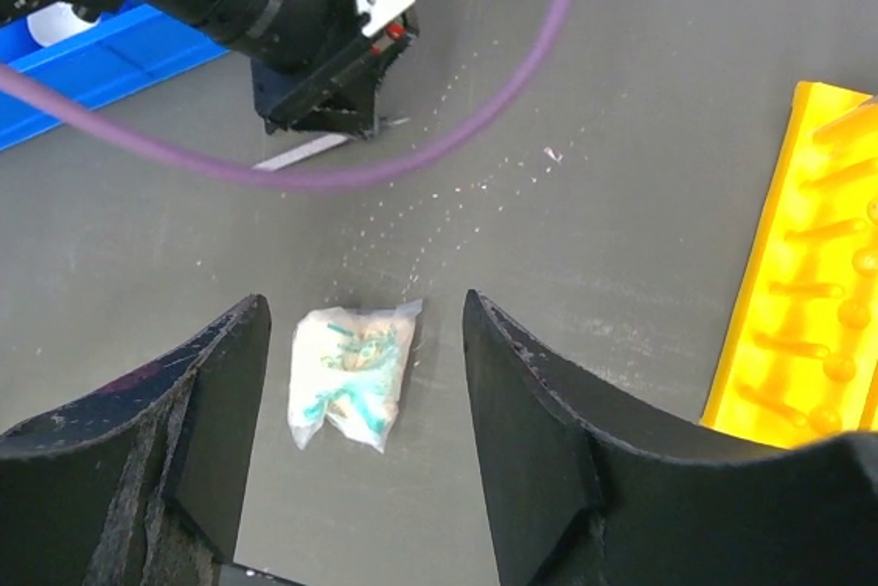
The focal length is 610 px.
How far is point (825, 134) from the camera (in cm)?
35.4
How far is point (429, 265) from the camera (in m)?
0.41
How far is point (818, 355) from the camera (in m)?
0.29
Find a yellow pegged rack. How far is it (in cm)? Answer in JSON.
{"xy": [801, 297], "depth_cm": 34.5}
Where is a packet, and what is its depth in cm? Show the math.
Pixel: (350, 378)
Endpoints: (349, 439), (357, 310)
Size in the image = √((357 - 349)² + (439 - 310)²) = 129 px
Physical size ≈ 8.0 cm
Depth = focal length · physical size / size in the image = 610 · 8.0 / 129 = 37.8 cm
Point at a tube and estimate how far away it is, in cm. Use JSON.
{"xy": [300, 156], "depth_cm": 43.3}
